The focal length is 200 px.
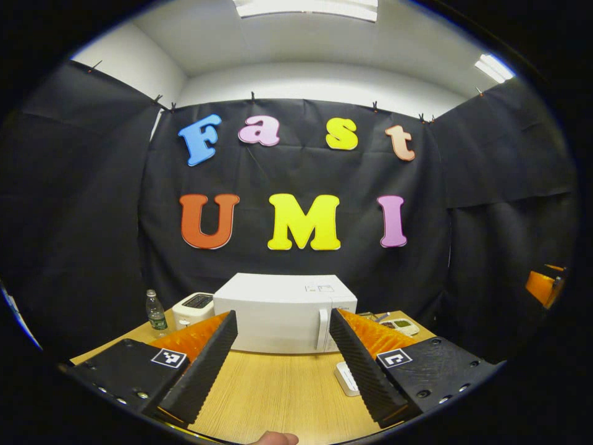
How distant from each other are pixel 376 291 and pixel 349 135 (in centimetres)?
95.3

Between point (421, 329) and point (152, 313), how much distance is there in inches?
38.92

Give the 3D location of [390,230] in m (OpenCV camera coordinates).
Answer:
(0.466, 0.042, 0.904)

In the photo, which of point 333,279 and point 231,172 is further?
point 231,172

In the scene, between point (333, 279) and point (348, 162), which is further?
point (348, 162)

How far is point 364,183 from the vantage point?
0.947 m

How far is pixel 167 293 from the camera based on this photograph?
82.1cm

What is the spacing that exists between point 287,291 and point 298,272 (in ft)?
1.062

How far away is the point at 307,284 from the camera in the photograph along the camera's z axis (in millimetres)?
646

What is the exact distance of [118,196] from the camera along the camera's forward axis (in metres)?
0.638

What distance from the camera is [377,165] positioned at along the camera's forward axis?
0.950 m

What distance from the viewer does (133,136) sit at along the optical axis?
2.195ft

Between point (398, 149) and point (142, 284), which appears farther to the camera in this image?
point (398, 149)

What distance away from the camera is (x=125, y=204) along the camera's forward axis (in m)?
0.681

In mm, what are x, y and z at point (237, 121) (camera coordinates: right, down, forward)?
(-324, -651, 946)

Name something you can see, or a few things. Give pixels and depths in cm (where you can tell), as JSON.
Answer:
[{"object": "white microwave", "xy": [283, 303], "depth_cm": 47.0}, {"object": "small bottle", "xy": [156, 312], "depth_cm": 44.4}, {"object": "wooden table", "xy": [277, 395]}, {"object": "white toaster", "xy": [191, 308], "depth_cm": 51.1}]

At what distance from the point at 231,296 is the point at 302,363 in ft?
1.046

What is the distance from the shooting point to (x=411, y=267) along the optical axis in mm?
875
